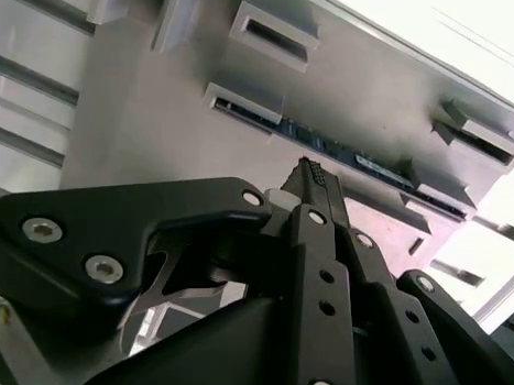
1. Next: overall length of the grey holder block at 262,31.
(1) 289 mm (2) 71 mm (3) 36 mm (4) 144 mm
3
